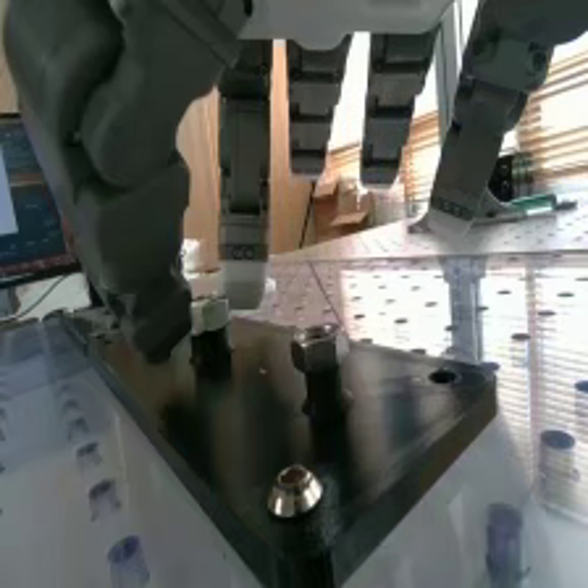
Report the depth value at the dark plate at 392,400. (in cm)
9.0 cm
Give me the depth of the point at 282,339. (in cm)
14.7 cm
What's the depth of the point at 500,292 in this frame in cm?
17.8 cm
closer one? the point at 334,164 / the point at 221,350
the point at 221,350
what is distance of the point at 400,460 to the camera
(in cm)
6.9 cm
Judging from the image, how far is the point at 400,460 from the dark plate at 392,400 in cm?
2.2 cm
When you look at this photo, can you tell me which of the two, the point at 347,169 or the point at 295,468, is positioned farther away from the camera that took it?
the point at 347,169
